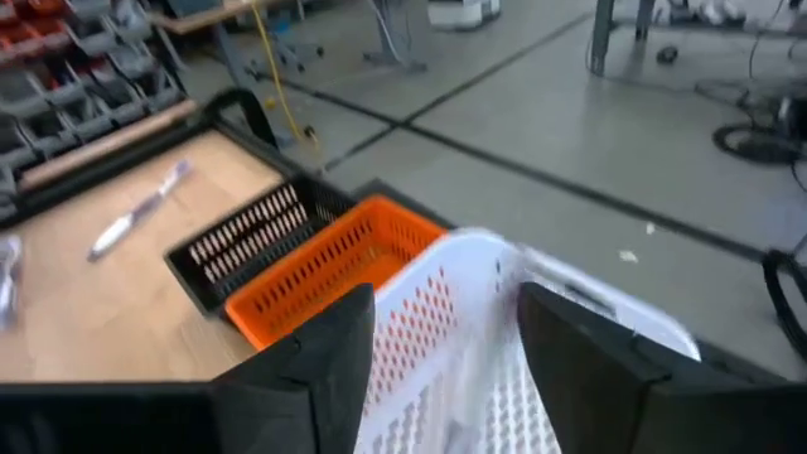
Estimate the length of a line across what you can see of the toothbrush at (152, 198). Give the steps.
Real size ≈ 18.0 cm
Edge pixels: (87, 259), (190, 165)
Apparent size = sqrt((190 - 87)^2 + (259 - 165)^2) = 139 px
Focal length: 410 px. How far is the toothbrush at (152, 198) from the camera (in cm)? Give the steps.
Depth = focal length * real size / apparent size = 410 * 18.0 / 139 = 53.1 cm
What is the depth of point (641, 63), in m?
2.452
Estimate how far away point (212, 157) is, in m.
0.610
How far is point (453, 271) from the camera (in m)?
0.274
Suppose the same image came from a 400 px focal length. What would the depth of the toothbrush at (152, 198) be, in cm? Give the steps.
Depth = focal length * real size / apparent size = 400 * 18.0 / 139 = 51.8 cm
